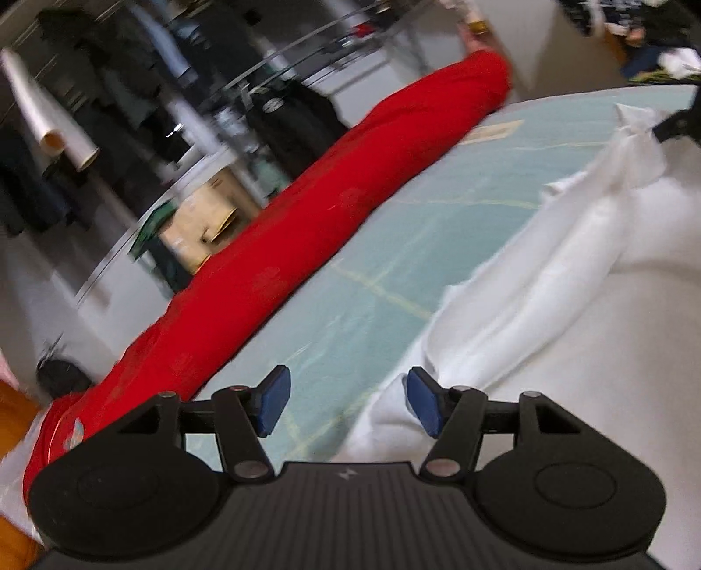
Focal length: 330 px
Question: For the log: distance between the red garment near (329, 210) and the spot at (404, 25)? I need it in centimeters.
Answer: Around 208.9 cm, point to point.

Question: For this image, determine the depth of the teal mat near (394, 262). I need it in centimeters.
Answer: The camera is 39.4 cm from the teal mat near (394, 262).

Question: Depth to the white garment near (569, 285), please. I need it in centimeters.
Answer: Looks like 17.6 cm.

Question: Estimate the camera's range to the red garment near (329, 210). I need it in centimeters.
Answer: About 53.5 cm.

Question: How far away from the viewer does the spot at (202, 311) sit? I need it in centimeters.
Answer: 52.4 cm or so.

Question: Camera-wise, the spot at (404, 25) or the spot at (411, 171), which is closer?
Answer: The spot at (411, 171) is the nearer one.

